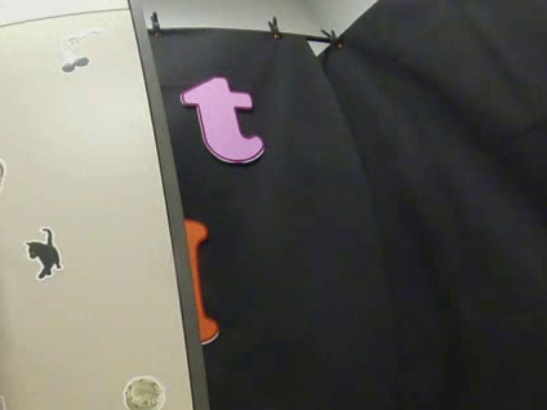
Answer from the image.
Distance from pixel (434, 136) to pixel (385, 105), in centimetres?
The distance is about 19.6 cm.
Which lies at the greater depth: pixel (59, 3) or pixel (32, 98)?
That's pixel (59, 3).
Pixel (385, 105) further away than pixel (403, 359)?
Yes.
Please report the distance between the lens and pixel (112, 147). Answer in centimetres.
Somewhere near 44.7 cm.
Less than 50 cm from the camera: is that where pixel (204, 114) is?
No.
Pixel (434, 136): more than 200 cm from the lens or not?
No.
